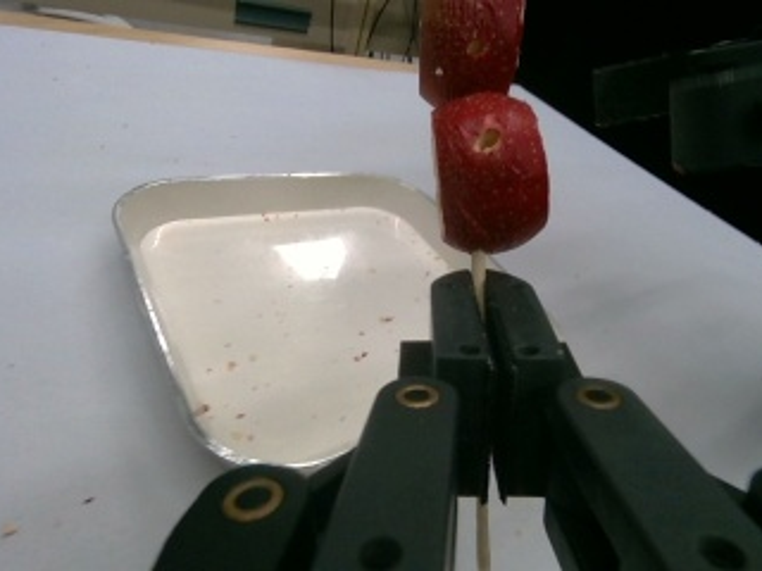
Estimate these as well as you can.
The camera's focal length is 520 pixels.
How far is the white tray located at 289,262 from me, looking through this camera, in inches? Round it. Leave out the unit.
9
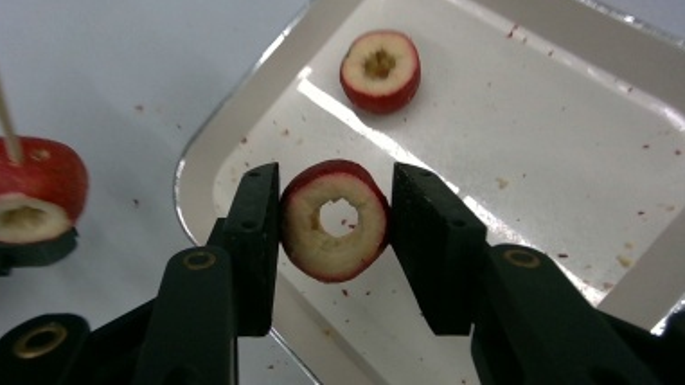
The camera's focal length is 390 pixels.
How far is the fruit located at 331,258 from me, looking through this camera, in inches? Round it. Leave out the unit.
3
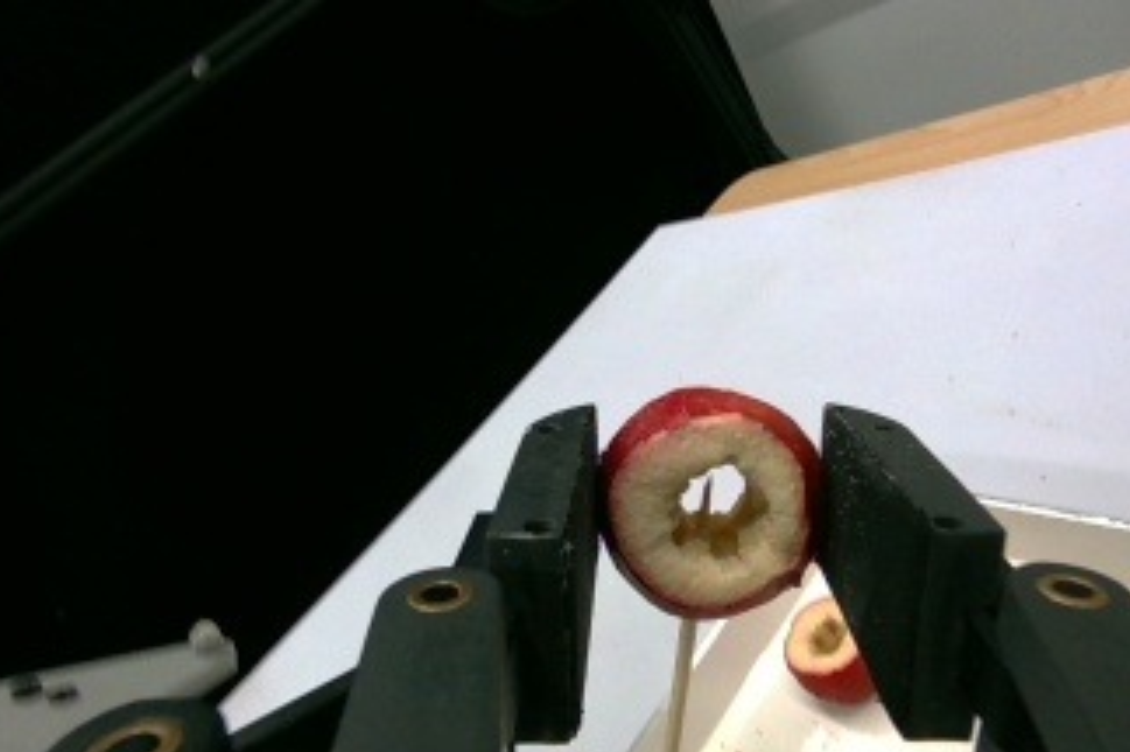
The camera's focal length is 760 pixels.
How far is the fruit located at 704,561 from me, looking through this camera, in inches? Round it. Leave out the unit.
3
